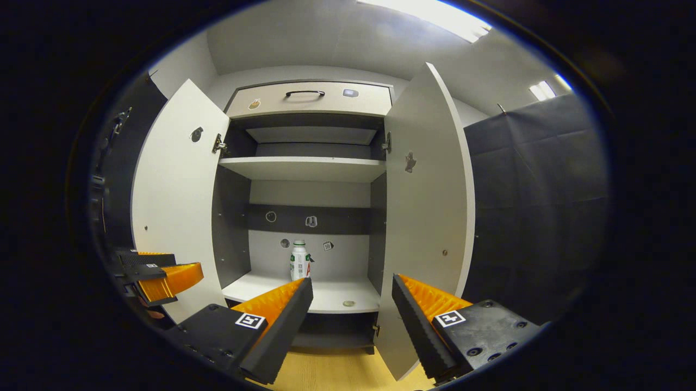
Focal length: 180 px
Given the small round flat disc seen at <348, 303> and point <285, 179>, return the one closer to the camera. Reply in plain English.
The small round flat disc seen at <348, 303>, it seems.

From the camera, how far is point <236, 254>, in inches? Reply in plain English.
Roughly 18.8 inches from the viewpoint.

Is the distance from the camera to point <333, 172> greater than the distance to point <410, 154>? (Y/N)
Y

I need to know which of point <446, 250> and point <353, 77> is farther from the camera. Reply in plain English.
point <353, 77>

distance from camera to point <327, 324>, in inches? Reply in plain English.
19.8 inches, roughly.

